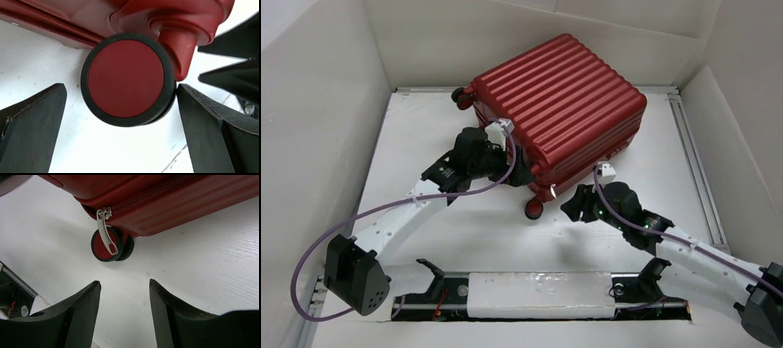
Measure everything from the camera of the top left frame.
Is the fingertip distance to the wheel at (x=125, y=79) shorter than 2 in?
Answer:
yes
